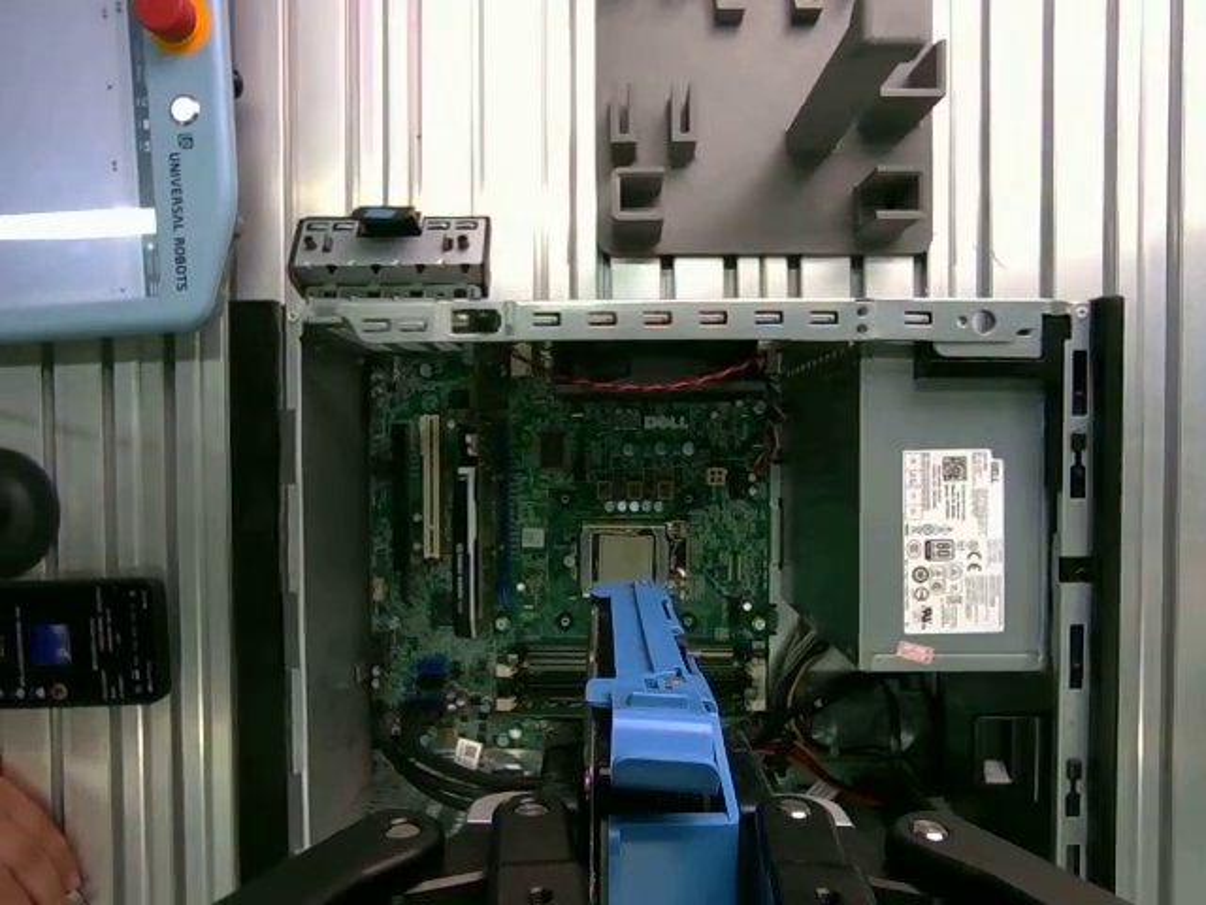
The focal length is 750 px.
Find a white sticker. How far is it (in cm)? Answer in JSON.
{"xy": [952, 485], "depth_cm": 31.0}
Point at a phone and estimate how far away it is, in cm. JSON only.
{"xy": [81, 641], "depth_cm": 46.2}
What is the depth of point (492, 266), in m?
0.466
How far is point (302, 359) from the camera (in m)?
0.308
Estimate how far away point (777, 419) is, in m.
0.451
